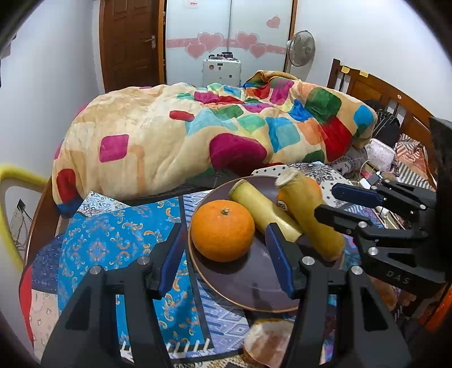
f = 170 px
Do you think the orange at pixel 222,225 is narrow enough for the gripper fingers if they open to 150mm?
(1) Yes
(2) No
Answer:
1
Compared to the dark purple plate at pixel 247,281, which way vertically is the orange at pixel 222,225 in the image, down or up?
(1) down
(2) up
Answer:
2
